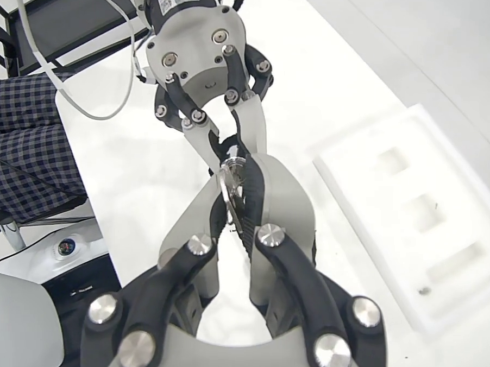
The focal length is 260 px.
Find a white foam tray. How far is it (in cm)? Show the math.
Pixel: (444, 246)
Edge pixels: (372, 125), (481, 306)
Apparent size = sqrt((481 - 372)^2 + (306 - 125)^2) = 211 px
Real size: about 31.3 cm
Depth = focal length * real size / apparent size = 260 * 31.3 / 211 = 38.6 cm
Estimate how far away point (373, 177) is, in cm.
41.7
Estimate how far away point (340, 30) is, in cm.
126.6
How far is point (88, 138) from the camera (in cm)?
52.1
